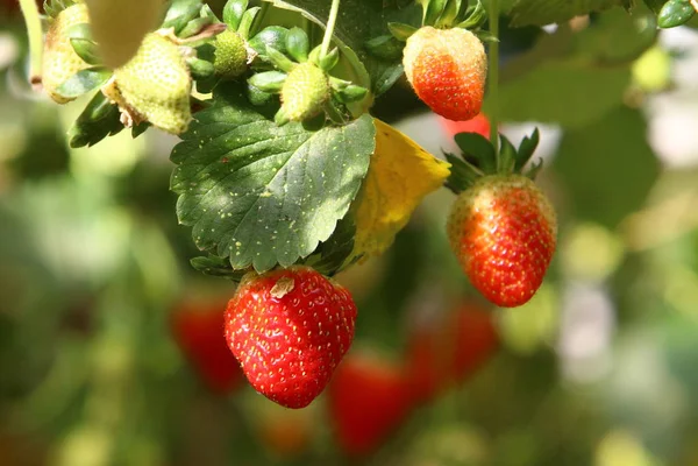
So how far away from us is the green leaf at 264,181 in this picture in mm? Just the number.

417

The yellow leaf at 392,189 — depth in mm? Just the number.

446

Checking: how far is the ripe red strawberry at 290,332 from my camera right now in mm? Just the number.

431

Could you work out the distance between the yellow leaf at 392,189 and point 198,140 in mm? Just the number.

61

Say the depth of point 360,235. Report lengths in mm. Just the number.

445

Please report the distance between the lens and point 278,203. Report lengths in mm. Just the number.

415

